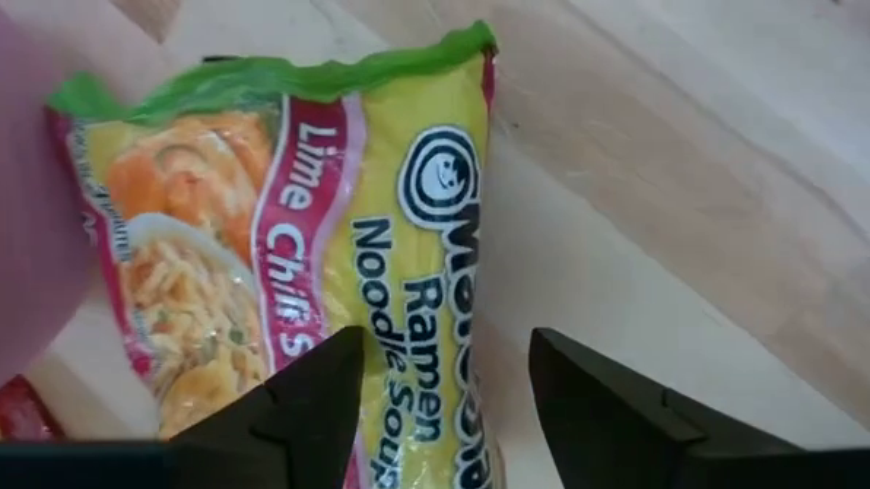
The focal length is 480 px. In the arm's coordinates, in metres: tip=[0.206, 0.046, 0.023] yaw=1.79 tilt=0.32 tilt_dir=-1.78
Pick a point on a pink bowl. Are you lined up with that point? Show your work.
Pink bowl: at (12, 245)
Where the gripper would land: (448, 345)
Error right in the image ≈ -0.104 m
Error up in the image ≈ 0.021 m
Image right, in the arm's axes = (cos(yaw), sin(yaw)) = (cos(1.79), sin(1.79)) = (-0.217, 0.976)
Image up, in the arm's axes = (-sin(yaw), cos(yaw)) = (-0.976, -0.217)
Move = error right × image right + error up × image up = -0.104 × (-0.217, 0.976) + 0.021 × (-0.976, -0.217) = (0.002, -0.106) m
Goal = tip + move = (0.206, 0.046) + (0.002, -0.106) = (0.208, -0.060) m
Distance to move = √(0.002² + (-0.106)²) = 0.106 m
Lined up (within 0.02 m)? 0.106 ≥ 0.02, so no
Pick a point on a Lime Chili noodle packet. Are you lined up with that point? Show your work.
Lime Chili noodle packet: at (280, 181)
Where the gripper would land: (448, 345)
Error right in the image ≈ -0.037 m
Error up in the image ≈ 0.037 m
Image right, in the arm's axes = (cos(yaw), sin(yaw)) = (cos(1.79), sin(1.79)) = (-0.217, 0.976)
Image up, in the arm's axes = (-sin(yaw), cos(yaw)) = (-0.976, -0.217)
Move = error right × image right + error up × image up = -0.037 × (-0.217, 0.976) + 0.037 × (-0.976, -0.217) = (-0.028, -0.044) m
Goal = tip + move = (0.206, 0.046) + (-0.028, -0.044) = (0.178, 0.002) m
Distance to move = √((-0.028)² + (-0.044)²) = 0.052 m
Lined up (within 0.02 m)? 0.052 ≥ 0.02, so no
